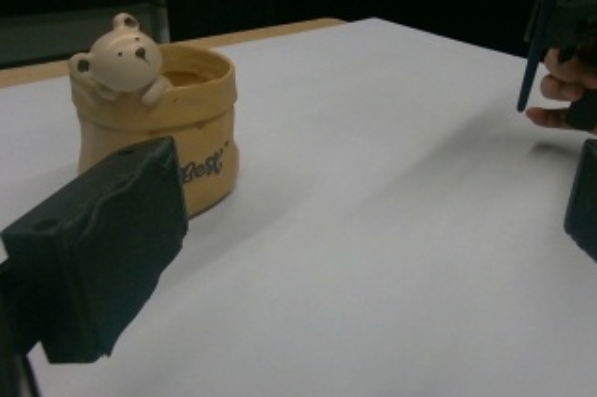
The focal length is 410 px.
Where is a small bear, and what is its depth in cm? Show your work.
Position in the image: (117, 70)
Edges: (97, 95), (153, 43)
Size in the image = √((153 - 97)² + (95 - 43)²) = 76 px
Physical size ≈ 3.3 cm
Distance = focal length × physical size / size in the image = 410 × 3.3 / 76 = 17.8 cm
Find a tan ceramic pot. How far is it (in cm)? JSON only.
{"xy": [193, 111], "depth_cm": 19.6}
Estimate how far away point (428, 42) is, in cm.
63.7
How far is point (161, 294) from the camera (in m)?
0.183
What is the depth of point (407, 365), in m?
0.167
